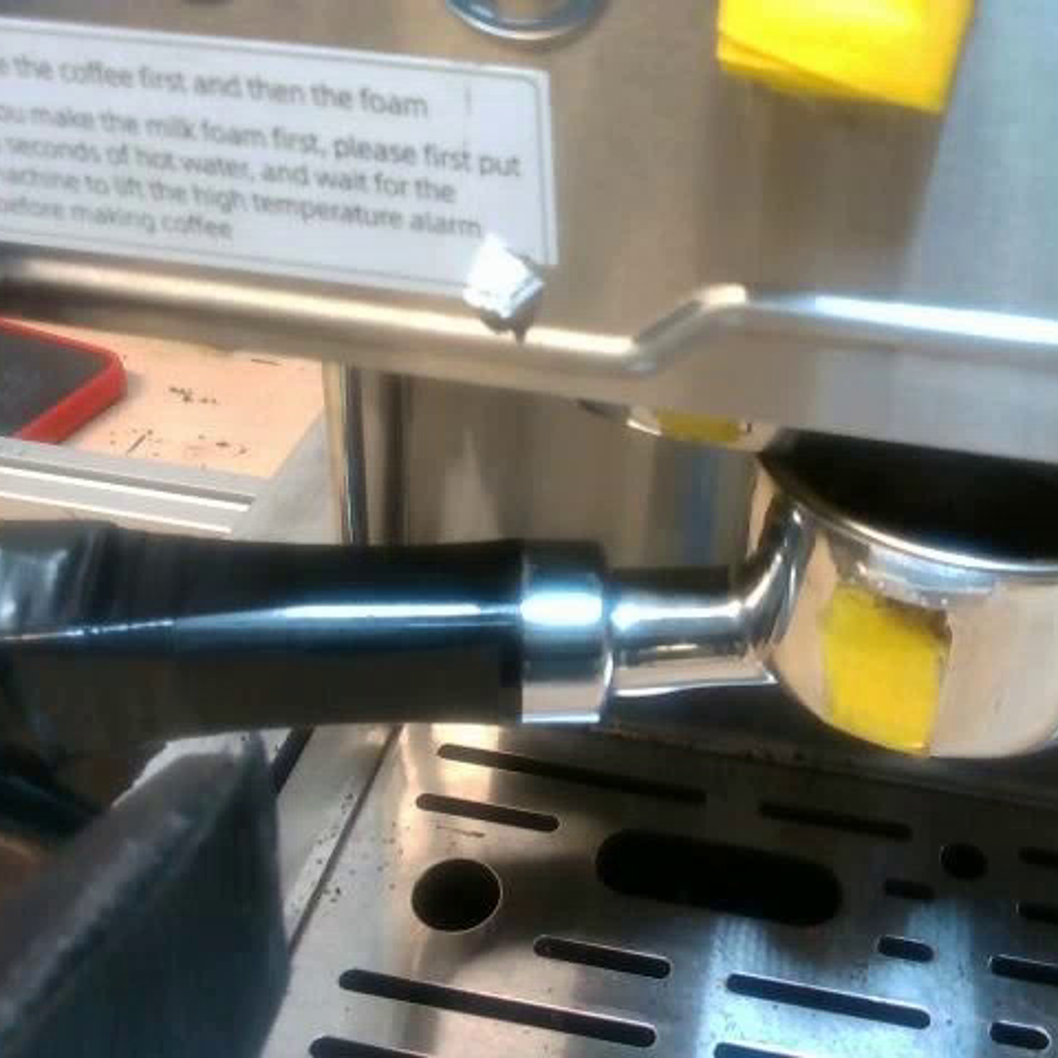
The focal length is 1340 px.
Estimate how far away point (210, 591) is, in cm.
19.6
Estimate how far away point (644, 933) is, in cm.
29.5
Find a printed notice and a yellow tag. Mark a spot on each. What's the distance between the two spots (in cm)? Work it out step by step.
Printed notice: at (239, 153), depth ≈ 14.2 cm
Yellow tag: at (847, 47), depth ≈ 12.2 cm
Gap across the image ≈ 6.1 cm
Depth gap = 14.2 − 12.2 = 2.0 cm
Distance = √(gap across the image² + depth gap²) = √(6.1² + 2.0²) = 6.4 cm
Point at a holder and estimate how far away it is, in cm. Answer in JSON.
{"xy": [988, 640], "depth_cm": 19.6}
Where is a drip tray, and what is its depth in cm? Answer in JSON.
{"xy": [726, 880], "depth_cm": 30.8}
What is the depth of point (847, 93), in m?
0.125
